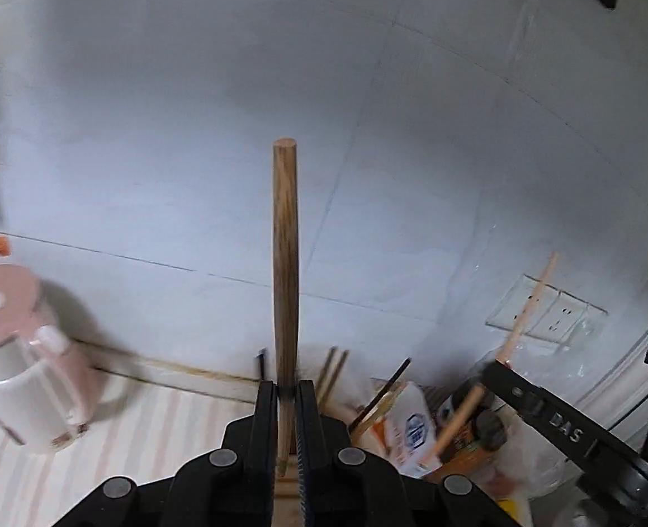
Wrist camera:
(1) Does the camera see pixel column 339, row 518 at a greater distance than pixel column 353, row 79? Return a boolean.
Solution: False
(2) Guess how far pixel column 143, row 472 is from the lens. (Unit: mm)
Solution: About 364 millimeters.
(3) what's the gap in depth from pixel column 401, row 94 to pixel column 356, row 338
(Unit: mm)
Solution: About 183 millimeters.
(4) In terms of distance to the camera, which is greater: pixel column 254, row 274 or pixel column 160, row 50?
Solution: Pixel column 254, row 274.
